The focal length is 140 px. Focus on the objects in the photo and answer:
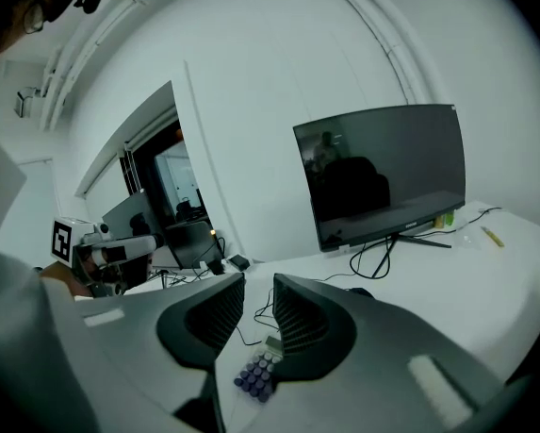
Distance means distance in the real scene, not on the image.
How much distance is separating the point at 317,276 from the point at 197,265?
22.49 inches

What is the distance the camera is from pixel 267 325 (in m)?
0.33

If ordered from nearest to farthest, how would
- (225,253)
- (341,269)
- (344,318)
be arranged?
1. (344,318)
2. (341,269)
3. (225,253)

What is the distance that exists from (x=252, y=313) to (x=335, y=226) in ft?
1.17

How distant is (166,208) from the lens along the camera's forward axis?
1.03 metres

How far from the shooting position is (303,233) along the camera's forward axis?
65.1 centimetres

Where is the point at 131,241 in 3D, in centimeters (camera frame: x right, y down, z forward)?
(-18.5, 3.6, 14.2)

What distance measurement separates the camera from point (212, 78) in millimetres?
465

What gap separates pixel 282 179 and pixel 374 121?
0.39m

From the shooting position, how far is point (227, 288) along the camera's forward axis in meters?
0.08

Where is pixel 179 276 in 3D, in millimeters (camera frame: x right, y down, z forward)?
(-479, 331, 653)

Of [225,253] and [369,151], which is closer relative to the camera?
[369,151]

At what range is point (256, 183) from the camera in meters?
0.60

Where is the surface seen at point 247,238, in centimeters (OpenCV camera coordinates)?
(-11.0, 10.7, 69.0)

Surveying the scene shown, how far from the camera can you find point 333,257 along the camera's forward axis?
1.720 ft

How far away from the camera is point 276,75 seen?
17.71 inches

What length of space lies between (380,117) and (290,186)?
40.1 centimetres

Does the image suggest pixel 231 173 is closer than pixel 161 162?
Yes

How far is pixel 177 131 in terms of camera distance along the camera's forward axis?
2.558 ft

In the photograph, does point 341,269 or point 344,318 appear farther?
point 341,269

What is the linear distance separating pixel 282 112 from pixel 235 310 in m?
0.65

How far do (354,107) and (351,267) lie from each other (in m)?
0.64

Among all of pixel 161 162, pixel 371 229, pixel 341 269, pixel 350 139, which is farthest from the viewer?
pixel 161 162
